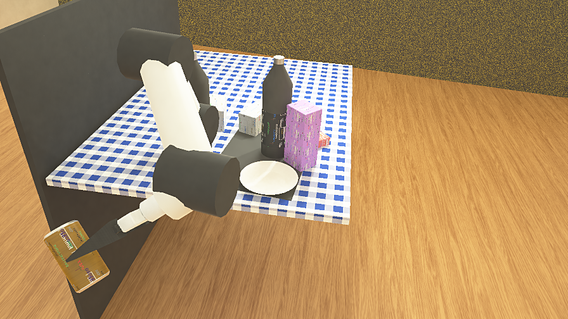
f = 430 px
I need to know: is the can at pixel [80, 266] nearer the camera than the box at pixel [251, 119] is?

Yes.

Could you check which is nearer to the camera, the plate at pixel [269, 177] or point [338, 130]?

plate at pixel [269, 177]

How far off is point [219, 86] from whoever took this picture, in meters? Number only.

1.77

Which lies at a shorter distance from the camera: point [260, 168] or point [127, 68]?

point [127, 68]

